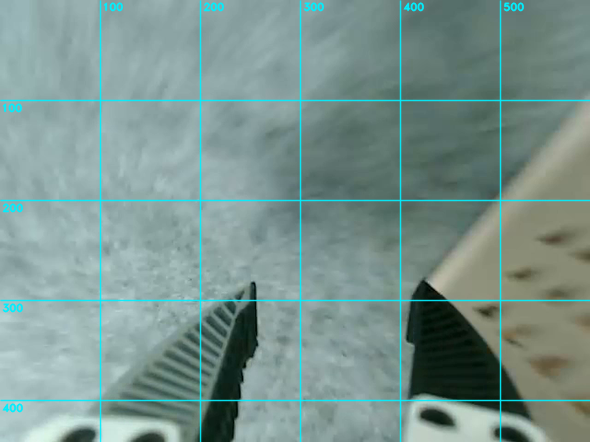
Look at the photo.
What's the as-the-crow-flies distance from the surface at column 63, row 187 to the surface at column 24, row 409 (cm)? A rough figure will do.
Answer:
approximately 11 centimeters
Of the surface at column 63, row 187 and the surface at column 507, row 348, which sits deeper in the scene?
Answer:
the surface at column 63, row 187
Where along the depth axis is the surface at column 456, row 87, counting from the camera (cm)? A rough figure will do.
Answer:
approximately 13 centimeters
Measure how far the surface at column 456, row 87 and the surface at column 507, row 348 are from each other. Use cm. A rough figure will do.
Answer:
approximately 8 centimeters
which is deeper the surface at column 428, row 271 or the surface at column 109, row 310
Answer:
the surface at column 109, row 310
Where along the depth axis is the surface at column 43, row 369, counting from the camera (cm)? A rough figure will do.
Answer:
approximately 19 centimeters
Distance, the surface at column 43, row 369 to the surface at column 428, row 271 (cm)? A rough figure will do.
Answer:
approximately 17 centimeters
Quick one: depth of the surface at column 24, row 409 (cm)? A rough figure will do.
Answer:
approximately 20 centimeters
